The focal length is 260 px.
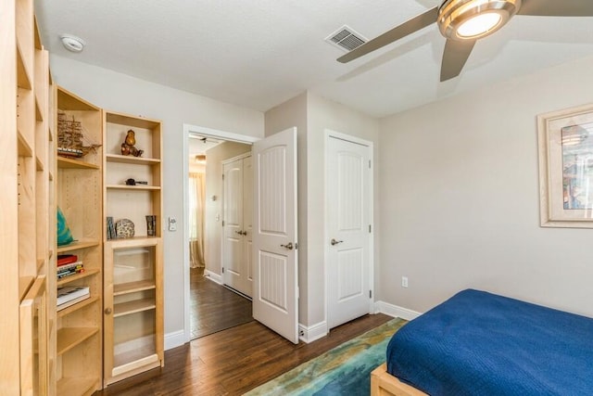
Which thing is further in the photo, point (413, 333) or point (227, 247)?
point (227, 247)

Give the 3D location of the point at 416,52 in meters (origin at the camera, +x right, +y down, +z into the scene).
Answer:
(0.91, -1.11, 2.00)

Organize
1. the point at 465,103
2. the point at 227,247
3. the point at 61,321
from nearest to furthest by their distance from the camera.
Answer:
the point at 61,321 < the point at 465,103 < the point at 227,247

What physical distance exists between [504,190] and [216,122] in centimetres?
293

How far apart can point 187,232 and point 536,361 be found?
264 cm

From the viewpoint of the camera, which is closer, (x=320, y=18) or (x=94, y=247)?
(x=320, y=18)

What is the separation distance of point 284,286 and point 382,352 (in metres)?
1.05

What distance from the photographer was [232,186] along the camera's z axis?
4.32m

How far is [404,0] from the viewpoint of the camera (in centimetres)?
150

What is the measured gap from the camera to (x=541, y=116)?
2229mm

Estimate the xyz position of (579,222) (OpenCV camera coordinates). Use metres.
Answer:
(2.21, 0.19, 2.06)

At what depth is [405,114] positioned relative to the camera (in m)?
3.18

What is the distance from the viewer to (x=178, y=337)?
253cm

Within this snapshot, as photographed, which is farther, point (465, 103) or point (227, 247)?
point (227, 247)

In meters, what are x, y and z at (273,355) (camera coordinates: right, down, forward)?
(-0.20, 1.41, 2.36)

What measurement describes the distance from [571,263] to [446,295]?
1054 mm

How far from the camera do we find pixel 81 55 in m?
2.02

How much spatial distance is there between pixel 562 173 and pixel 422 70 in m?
1.41

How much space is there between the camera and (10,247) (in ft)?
2.46

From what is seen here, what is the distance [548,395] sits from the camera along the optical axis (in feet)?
3.55

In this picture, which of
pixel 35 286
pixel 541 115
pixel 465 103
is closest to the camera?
pixel 35 286

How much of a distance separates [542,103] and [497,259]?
141 centimetres

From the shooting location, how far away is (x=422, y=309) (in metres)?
2.98
